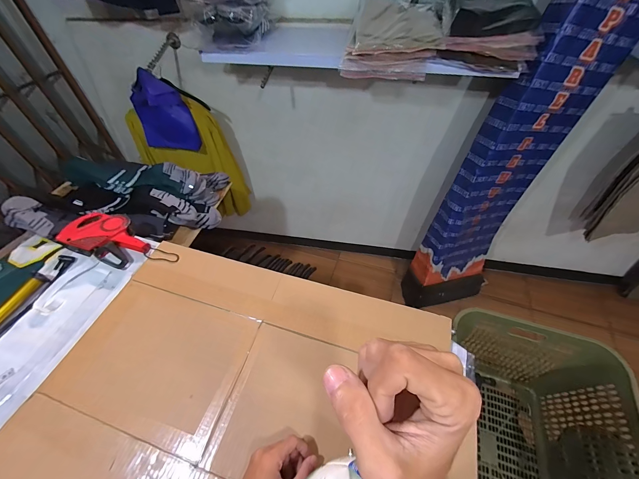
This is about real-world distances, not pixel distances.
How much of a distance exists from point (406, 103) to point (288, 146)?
2.253 feet

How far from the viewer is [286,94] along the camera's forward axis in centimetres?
139.7

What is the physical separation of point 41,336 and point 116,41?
61.78 inches

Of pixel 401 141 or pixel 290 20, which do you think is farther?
pixel 401 141

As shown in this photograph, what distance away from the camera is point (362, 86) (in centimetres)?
129.1

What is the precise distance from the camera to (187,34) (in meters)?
1.27

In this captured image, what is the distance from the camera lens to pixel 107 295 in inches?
25.87

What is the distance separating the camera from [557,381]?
838 millimetres

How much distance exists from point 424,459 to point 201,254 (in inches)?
25.73

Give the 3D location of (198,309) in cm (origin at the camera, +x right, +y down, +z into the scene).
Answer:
(-27.7, 16.0, 62.1)

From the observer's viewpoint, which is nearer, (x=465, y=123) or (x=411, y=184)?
(x=465, y=123)

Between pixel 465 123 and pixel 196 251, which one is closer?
pixel 196 251

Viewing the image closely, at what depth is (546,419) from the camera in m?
0.84

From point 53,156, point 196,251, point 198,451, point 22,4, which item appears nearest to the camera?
point 198,451

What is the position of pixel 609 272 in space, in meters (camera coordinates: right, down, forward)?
(1.645, 0.188, 1.548)

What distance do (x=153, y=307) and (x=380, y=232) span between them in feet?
4.74

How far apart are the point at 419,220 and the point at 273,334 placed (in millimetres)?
1361

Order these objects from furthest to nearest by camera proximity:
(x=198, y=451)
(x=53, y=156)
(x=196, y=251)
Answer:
1. (x=53, y=156)
2. (x=196, y=251)
3. (x=198, y=451)

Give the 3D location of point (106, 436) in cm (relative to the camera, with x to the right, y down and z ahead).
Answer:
(-37.3, 34.6, 47.8)

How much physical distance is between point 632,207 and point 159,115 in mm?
2069

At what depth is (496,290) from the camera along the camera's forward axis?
1793 mm

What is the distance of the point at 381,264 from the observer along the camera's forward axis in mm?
1856

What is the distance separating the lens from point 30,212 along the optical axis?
87.0 cm
